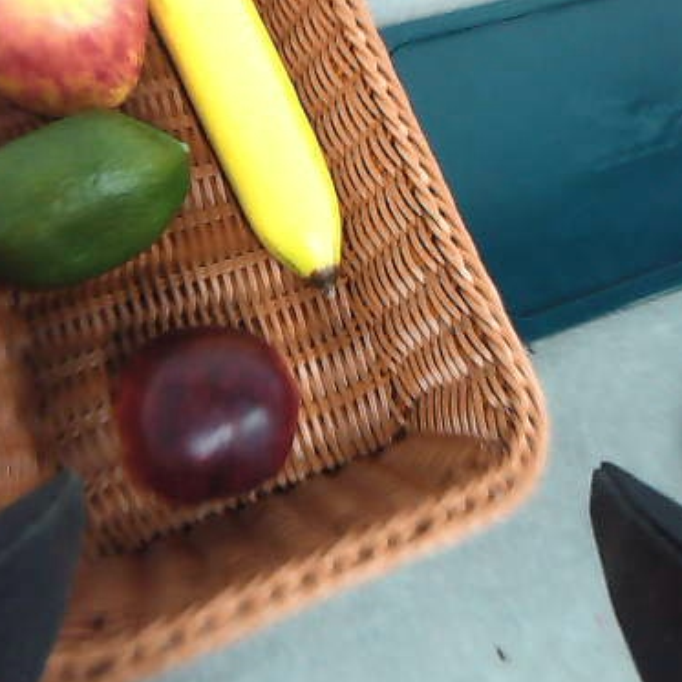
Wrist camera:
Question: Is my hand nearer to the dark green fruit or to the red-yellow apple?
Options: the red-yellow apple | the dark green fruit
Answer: the dark green fruit

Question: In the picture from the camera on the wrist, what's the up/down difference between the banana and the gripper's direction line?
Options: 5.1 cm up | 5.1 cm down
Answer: 5.1 cm up

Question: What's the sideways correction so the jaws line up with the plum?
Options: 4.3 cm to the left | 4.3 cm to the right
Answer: 4.3 cm to the left

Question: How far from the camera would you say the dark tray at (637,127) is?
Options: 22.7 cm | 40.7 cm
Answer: 40.7 cm

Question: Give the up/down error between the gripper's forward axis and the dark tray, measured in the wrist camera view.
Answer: 0.4 cm up

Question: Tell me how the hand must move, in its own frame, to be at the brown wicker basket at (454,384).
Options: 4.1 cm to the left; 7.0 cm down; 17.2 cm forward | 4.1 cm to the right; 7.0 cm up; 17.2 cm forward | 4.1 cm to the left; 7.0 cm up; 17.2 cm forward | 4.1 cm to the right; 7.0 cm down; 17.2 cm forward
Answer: 4.1 cm to the right; 7.0 cm down; 17.2 cm forward

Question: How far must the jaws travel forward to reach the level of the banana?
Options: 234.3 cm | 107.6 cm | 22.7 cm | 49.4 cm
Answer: 22.7 cm

